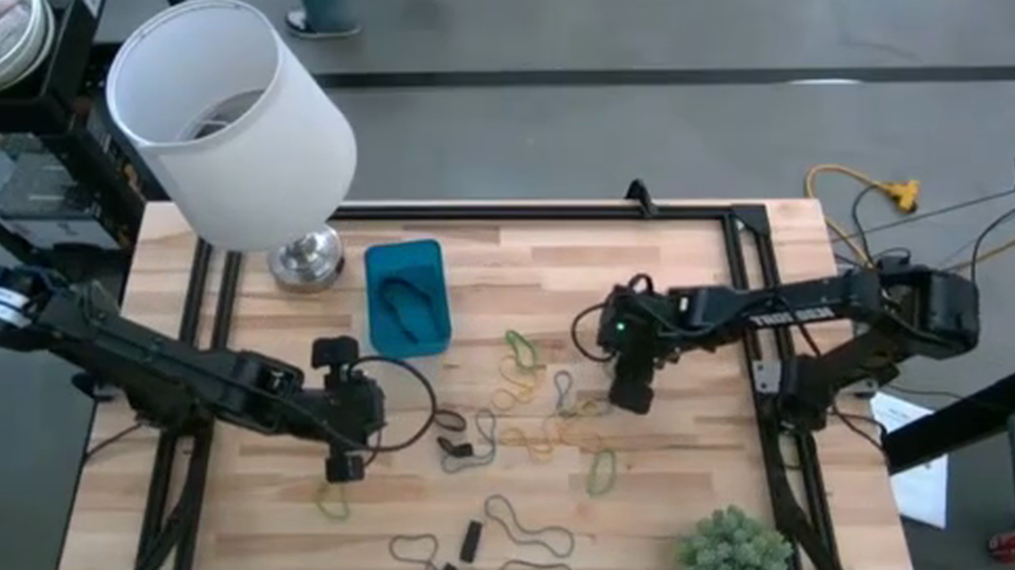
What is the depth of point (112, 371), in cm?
82.1
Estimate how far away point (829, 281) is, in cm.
72.5
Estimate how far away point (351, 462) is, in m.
0.837
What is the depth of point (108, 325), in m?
0.682
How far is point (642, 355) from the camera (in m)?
0.962
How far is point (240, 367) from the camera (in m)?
0.724
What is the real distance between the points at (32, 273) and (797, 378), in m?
0.932
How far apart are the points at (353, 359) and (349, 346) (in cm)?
1.7
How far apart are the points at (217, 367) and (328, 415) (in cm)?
12.9
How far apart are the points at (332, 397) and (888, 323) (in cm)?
58.6
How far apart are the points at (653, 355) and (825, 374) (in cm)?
21.6
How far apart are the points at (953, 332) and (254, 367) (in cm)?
72.0
